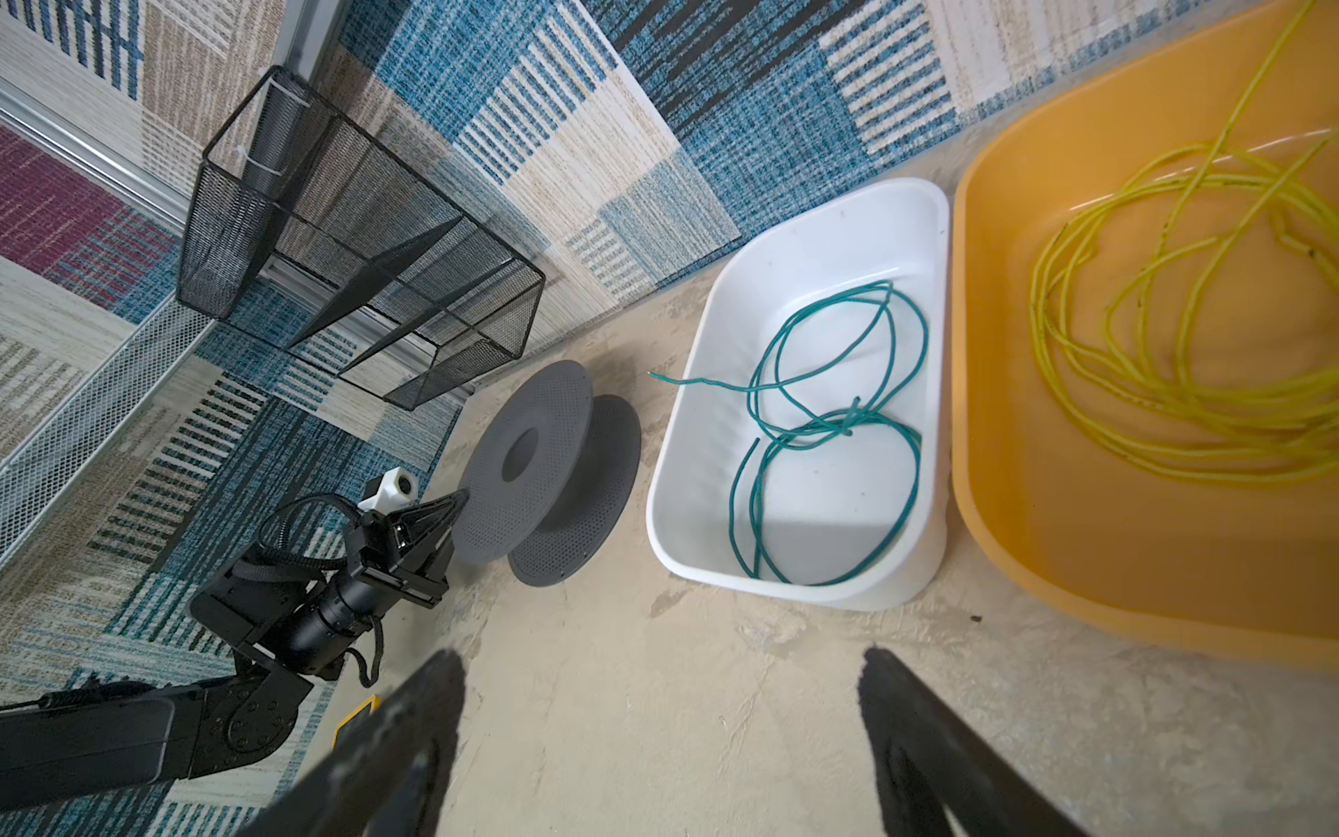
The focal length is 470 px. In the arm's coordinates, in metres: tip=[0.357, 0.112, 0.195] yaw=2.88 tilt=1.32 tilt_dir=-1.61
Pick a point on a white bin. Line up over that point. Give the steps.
White bin: pixel (839, 489)
Going straight down, the gripper lands at: (941, 790)
Error right in the picture ≈ -0.002 m
Error up in the picture ≈ 0.136 m
Picture right, in the arm's axes = (cos(yaw), sin(yaw)) = (cos(2.88), sin(2.88)) = (-0.966, 0.259)
Picture up, in the arm's axes = (-sin(yaw), cos(yaw)) = (-0.259, -0.966)
Move = error right * picture right + error up * picture up = -0.002 * (-0.966, 0.259) + 0.136 * (-0.259, -0.966) = (-0.033, -0.132) m
Target = tip + move = (0.357, 0.112) + (-0.033, -0.132) = (0.324, -0.020) m
Distance to move = sqrt((-0.033)^2 + (-0.132)^2) = 0.136 m
Lined up before the move (within 0.02 m)? 0.136 >= 0.02, so no
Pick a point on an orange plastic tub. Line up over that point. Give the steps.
Orange plastic tub: pixel (1192, 565)
Going straight down, the gripper lands at: (941, 790)
Error right in the picture ≈ 0.114 m
Error up in the picture ≈ 0.053 m
Picture right, in the arm's axes = (cos(yaw), sin(yaw)) = (cos(2.88), sin(2.88)) = (-0.966, 0.259)
Picture up, in the arm's axes = (-sin(yaw), cos(yaw)) = (-0.259, -0.966)
Move = error right * picture right + error up * picture up = 0.114 * (-0.966, 0.259) + 0.053 * (-0.259, -0.966) = (-0.124, -0.022) m
Target = tip + move = (0.357, 0.112) + (-0.124, -0.022) = (0.233, 0.090) m
Distance to move = sqrt((-0.124)^2 + (-0.022)^2) = 0.126 m
Lined up before the move (within 0.02 m)? 0.126 >= 0.02, so no
